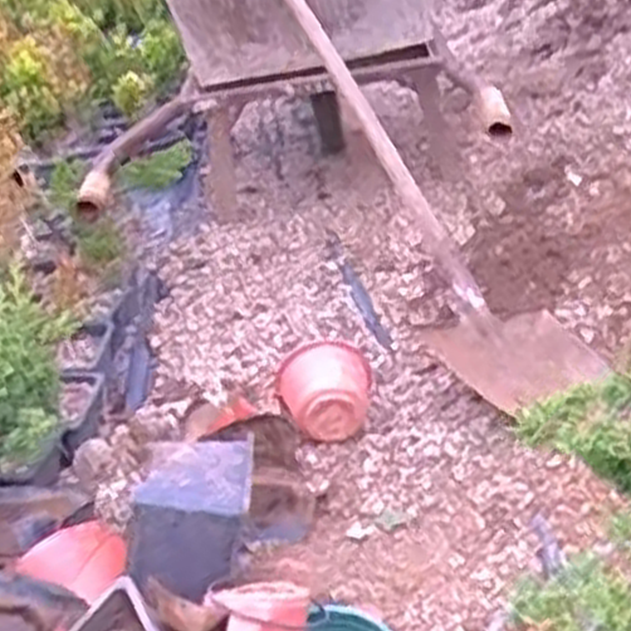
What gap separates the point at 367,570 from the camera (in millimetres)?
1195

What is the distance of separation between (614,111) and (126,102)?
1293mm

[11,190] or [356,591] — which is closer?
[356,591]

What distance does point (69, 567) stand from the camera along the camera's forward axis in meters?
1.07

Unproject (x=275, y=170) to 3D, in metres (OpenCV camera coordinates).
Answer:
(-0.103, -0.377, 2.616)

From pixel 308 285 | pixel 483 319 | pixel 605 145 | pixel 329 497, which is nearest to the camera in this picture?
pixel 329 497

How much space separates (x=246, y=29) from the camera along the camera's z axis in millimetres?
2170

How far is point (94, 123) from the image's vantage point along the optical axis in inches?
106.81

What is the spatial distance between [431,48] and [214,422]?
1.15 meters

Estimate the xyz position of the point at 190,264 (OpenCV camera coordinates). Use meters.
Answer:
(-0.255, -0.104, 2.053)

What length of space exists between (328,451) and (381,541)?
198 millimetres

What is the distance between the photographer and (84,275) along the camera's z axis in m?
1.55

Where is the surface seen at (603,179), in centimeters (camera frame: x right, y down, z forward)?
(56.6, -26.8, 199.6)

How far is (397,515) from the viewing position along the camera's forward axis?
1274 mm

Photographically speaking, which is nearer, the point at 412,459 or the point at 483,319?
the point at 412,459

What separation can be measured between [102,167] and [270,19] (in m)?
0.84

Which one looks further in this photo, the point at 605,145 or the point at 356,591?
the point at 605,145

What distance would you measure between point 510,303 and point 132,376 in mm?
617

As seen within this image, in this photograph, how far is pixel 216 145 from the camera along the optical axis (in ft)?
8.02

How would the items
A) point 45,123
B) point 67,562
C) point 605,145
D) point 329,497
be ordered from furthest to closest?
point 45,123
point 605,145
point 329,497
point 67,562

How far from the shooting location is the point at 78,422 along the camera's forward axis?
4.570 ft

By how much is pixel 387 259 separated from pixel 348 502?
0.78 metres

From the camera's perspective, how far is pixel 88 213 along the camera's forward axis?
147.6 centimetres
